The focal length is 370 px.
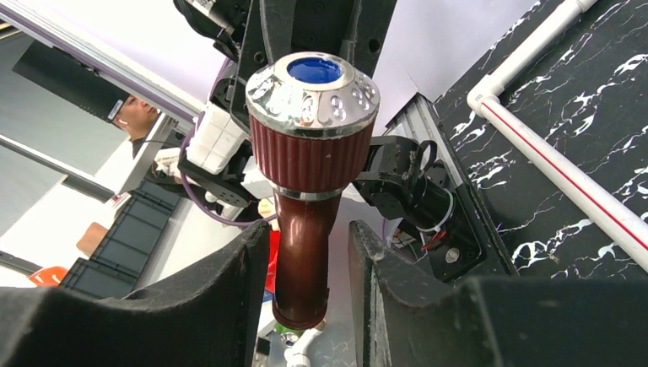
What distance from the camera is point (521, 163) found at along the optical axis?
0.426 metres

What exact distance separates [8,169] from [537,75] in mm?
3155

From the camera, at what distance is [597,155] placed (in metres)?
0.350

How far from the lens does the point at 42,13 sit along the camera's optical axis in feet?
2.034

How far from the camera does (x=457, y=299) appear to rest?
0.129 ft

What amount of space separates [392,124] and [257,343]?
523 millimetres

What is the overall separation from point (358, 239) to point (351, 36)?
127mm

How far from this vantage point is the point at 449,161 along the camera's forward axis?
542mm

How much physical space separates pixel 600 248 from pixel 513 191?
0.119 m

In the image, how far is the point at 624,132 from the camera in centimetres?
33.9

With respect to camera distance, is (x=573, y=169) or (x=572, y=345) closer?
(x=572, y=345)

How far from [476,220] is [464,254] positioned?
1.82 inches

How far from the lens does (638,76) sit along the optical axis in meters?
0.356

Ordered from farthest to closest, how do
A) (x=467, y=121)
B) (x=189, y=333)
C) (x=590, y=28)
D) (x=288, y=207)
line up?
1. (x=467, y=121)
2. (x=590, y=28)
3. (x=288, y=207)
4. (x=189, y=333)

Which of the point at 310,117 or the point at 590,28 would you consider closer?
the point at 310,117

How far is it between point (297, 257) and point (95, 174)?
3.127 metres

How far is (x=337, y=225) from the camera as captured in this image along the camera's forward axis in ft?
2.414

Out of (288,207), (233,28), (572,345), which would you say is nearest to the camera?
(572,345)

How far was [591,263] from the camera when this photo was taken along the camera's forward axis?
307 millimetres

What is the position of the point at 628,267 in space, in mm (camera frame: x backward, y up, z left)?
(-282, -66, -239)

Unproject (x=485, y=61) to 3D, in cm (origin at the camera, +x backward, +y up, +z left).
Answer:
(-59.6, 20.1, -26.5)

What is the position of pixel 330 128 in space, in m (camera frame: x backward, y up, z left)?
(-0.094, 0.014, -0.002)

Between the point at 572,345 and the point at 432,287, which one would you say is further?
the point at 432,287
